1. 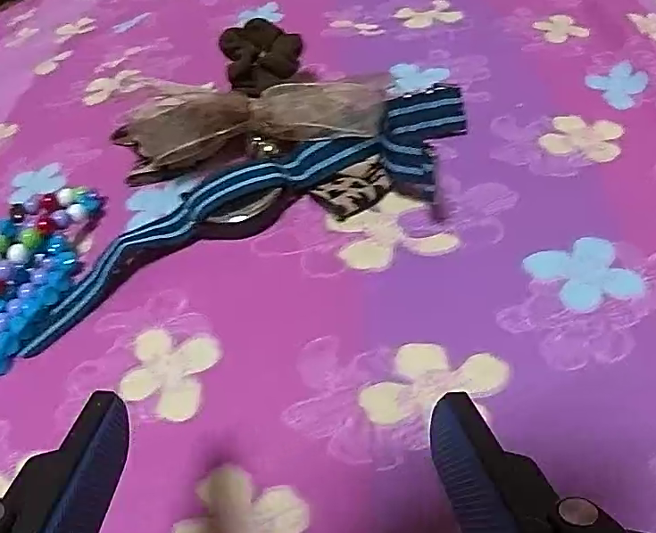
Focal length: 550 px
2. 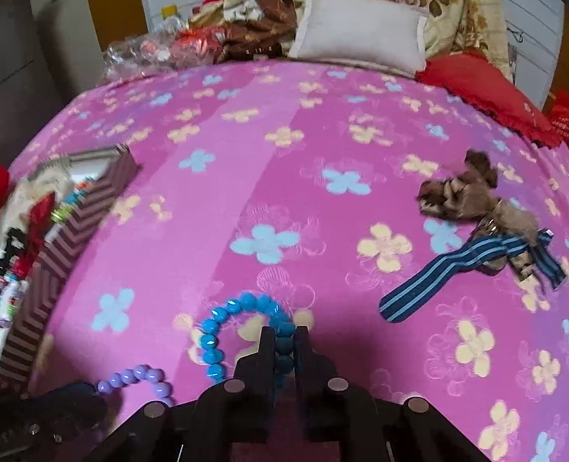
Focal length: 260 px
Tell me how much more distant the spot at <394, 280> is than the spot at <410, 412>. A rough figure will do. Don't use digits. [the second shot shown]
One hundred three millimetres.

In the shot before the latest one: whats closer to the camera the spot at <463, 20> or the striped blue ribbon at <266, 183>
The striped blue ribbon at <266, 183>.

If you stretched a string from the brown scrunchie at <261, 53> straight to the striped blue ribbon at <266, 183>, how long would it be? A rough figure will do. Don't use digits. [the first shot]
Ninety millimetres.

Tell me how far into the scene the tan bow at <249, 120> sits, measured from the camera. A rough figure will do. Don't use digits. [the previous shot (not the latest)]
Two hundred forty-two millimetres.

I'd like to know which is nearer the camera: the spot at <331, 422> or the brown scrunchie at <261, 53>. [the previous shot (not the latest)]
The spot at <331, 422>.

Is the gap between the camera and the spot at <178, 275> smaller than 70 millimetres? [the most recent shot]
No.

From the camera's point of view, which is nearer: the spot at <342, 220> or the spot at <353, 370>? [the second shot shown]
The spot at <353, 370>.

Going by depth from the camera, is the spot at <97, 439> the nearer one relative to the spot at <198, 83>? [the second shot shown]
Yes.

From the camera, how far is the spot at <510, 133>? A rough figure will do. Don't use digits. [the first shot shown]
Two hundred forty-five millimetres.

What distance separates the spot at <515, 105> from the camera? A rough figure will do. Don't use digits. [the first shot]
Two hundred fifty-nine millimetres.

